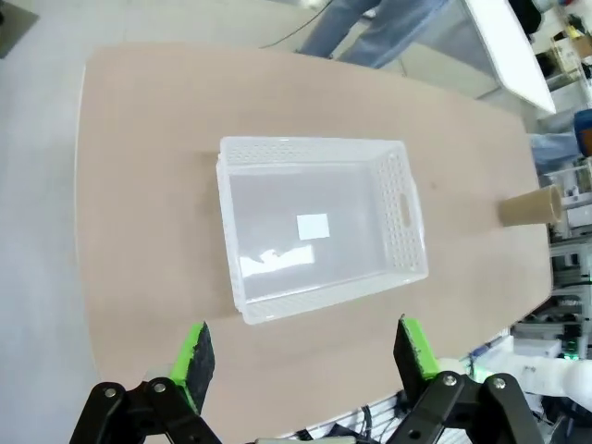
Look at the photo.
[request] Please compute the straight-line distance between point (74, 365) and the basket at (399, 199). In centimetres, please.
[reply] Somewhere around 114.5 cm.
[request] how far between point (487, 249) and point (460, 322)
In centimetres, please.
[reply] It's about 18.2 cm.
[request] Is it the case that the basket at (399, 199) is closer to the camera than point (185, 318)?
[reply] No
[request] Calculate the distance from point (271, 315) to point (249, 224). In centimetres, please.
[reply] roughly 13.4 cm
[request] Quick one: depth of point (125, 290) (centimetres)?
[reply] Its depth is about 36.6 cm.
[request] Ranking point (271, 315) and point (249, 224) by distance from the camera, which comes out farther?
[reply] That would be point (249, 224).
